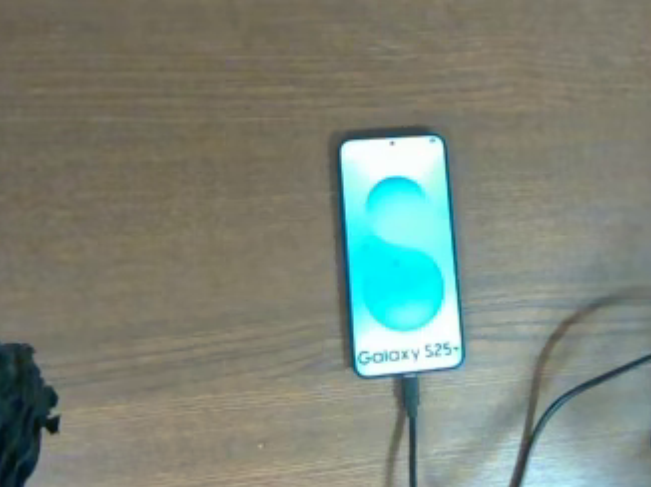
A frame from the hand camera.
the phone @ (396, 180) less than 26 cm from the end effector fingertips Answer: nope
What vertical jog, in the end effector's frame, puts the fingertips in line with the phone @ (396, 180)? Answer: down 14.2 cm
